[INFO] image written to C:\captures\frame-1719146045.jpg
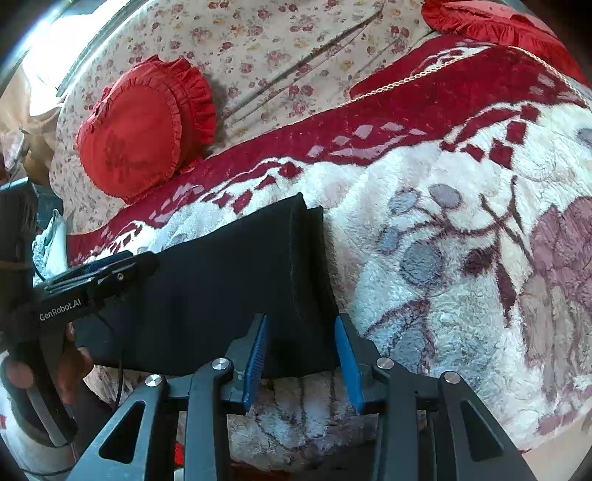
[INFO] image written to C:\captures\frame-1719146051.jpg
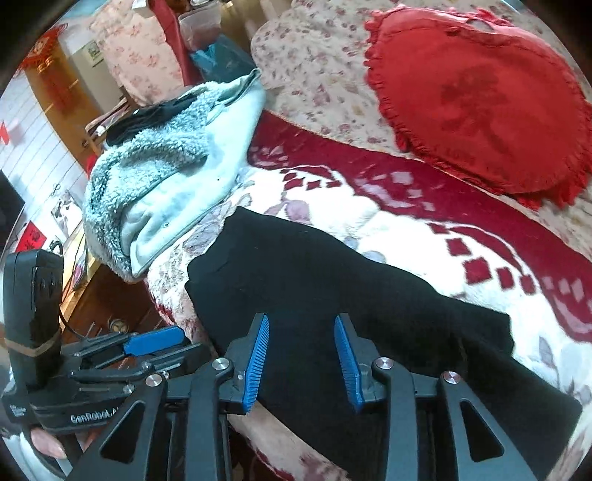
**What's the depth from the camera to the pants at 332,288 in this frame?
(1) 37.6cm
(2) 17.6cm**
(2) 17.6cm

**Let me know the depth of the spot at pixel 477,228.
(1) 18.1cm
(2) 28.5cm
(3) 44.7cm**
(1) 18.1cm

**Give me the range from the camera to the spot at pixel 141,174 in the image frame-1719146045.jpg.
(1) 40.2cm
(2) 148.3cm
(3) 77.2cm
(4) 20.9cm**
(1) 40.2cm

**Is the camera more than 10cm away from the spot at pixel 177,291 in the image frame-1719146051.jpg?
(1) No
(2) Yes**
(2) Yes

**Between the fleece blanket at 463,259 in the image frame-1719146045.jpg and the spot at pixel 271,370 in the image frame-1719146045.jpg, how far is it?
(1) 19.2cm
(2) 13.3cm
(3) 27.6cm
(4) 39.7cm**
(2) 13.3cm

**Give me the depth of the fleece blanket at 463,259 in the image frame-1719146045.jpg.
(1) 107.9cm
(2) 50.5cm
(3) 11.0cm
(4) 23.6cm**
(3) 11.0cm

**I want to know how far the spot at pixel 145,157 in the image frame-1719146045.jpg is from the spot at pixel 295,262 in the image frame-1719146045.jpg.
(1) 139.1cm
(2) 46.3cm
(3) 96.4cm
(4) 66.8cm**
(2) 46.3cm

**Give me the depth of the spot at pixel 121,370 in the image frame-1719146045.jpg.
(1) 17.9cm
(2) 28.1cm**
(1) 17.9cm

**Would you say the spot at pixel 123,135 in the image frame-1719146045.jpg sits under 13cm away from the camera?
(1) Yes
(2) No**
(2) No

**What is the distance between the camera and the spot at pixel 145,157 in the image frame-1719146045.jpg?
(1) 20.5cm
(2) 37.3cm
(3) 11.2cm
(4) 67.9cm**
(2) 37.3cm

